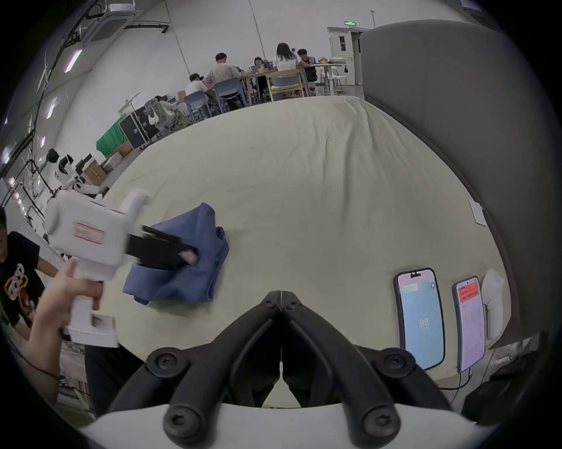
Roughly how far is the spot at pixel (231, 243) from the spot at pixel (155, 302) in the actual scene?
Options: 13.1 in | 5.1 in | 21.0 in | 8.1 in
Answer: 8.1 in
Which is closer to where the photo was taken from, the spot at pixel (194, 120) or the spot at pixel (231, 243)?
Options: the spot at pixel (194, 120) | the spot at pixel (231, 243)
Answer: the spot at pixel (231, 243)
Which is closer to the camera if you compare the spot at pixel (373, 322) and the spot at pixel (155, 302)?
Options: the spot at pixel (373, 322) | the spot at pixel (155, 302)
Answer: the spot at pixel (373, 322)
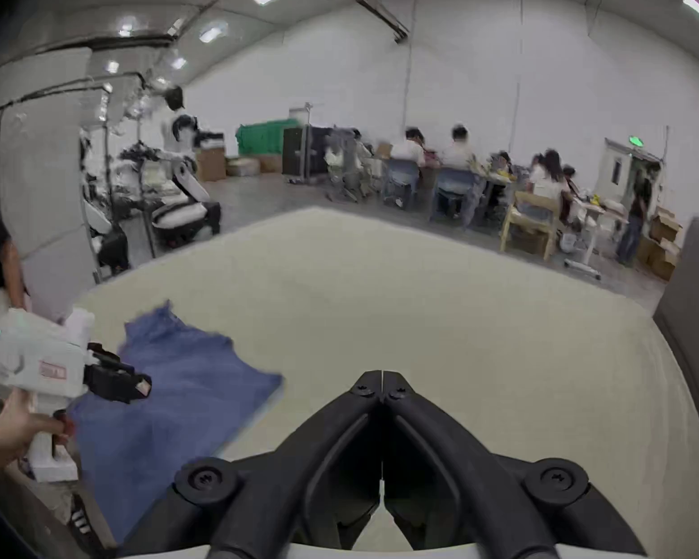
Roughly how far is the spot at pixel (582, 423) from the spot at pixel (289, 115) in the actual scene?
Options: 1092.3 in | 626.9 in | 359.8 in | 1903.2 in
Answer: 359.8 in
Which is closer to where the photo was taken from, the spot at pixel (181, 424) or the spot at pixel (507, 286)?
Options: the spot at pixel (181, 424) | the spot at pixel (507, 286)
Answer: the spot at pixel (181, 424)
Which is closer to the camera if you compare the spot at pixel (289, 115) and the spot at pixel (582, 423)?
Options: the spot at pixel (582, 423) | the spot at pixel (289, 115)
Answer: the spot at pixel (582, 423)
